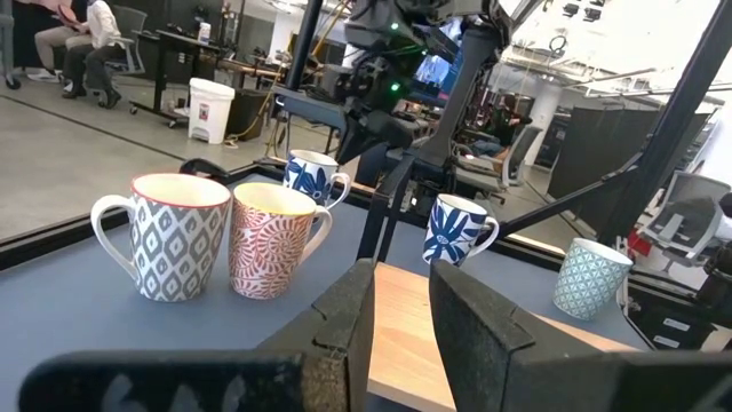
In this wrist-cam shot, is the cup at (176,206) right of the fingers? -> no
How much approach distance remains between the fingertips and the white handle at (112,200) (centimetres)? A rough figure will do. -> 19 centimetres
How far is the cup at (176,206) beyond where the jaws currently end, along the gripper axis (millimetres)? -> 190 millimetres
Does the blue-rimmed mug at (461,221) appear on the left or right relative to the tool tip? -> right
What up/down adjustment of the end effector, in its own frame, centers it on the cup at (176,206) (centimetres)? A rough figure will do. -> down by 5 centimetres
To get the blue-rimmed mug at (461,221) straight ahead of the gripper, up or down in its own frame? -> down
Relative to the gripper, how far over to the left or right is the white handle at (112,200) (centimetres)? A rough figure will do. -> left by 22 centimetres
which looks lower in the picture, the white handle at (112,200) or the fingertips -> the fingertips
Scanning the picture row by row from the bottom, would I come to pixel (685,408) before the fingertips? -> yes
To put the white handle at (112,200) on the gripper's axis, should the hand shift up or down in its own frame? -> down
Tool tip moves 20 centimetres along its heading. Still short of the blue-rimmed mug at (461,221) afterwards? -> yes
